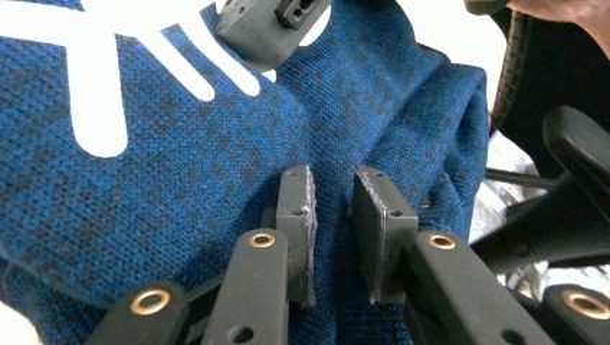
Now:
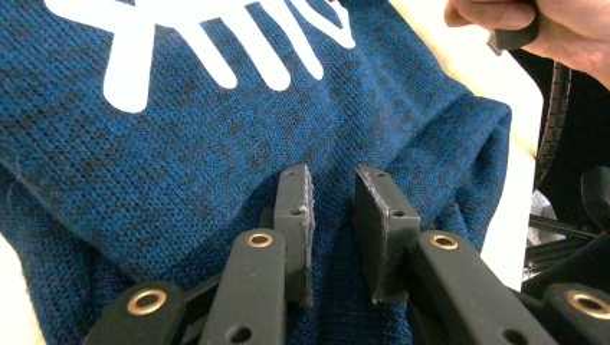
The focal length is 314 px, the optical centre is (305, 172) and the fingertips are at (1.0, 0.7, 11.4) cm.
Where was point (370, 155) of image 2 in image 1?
[298, 78]
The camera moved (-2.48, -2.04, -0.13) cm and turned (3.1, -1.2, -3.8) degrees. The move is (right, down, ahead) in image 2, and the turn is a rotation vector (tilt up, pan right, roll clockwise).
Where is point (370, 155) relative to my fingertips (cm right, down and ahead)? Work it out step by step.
In image 1: (298, 78)
Lens distortion: small
With the camera's turn undone = (298, 78) rotated by (-3.1, 1.2, 3.8) degrees = (310, 96)
Parallax in x = 310 - 370 = -60 px
Pixels from centre = 310 - 305 = 5 px
Depth = (focal length · move right - pixels from centre · move ahead) / parallax = (314 · (-2.48) - 5 · (-0.13)) / (-60) = (-778.72 - (-0.65)) / (-60) = -778.07 / (-60) = 13.0 cm
Right of the camera = (x - centre x) · depth / focal length = (370 - 305) · 13.0 / 314 = 2.7 cm
Down from the camera = (y - centre y) · depth / focal length = (155 - 172) · 13.0 / 314 = -0.7 cm
Offset = (right, down, depth) - fingertips = (2.7, -0.7, 13.0) - (1.0, 0.7, 11.4) = (1.7, -1.4, 1.6) cm
Would closing now pinch that exact spot? no
